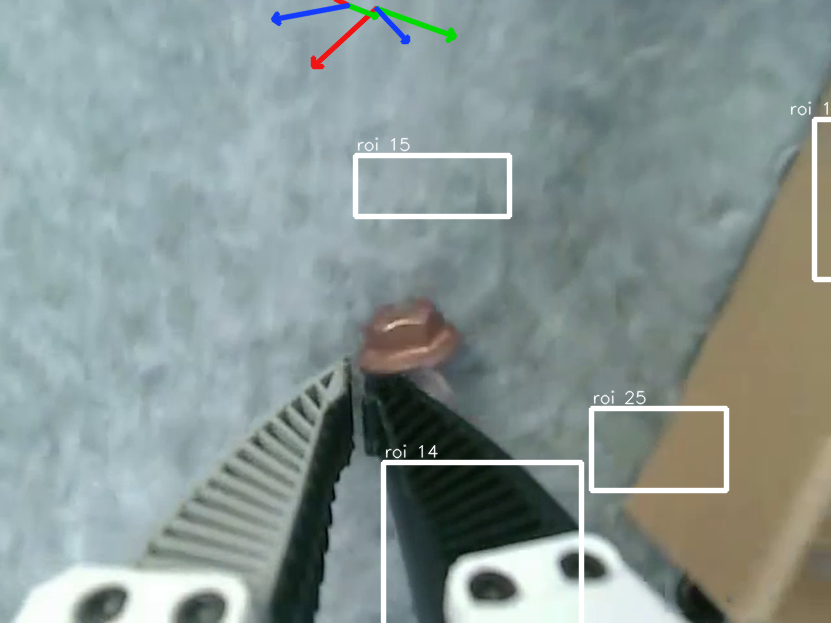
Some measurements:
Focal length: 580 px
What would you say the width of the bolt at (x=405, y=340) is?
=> 1.8 centimeters
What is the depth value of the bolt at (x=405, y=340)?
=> 10.5 centimeters
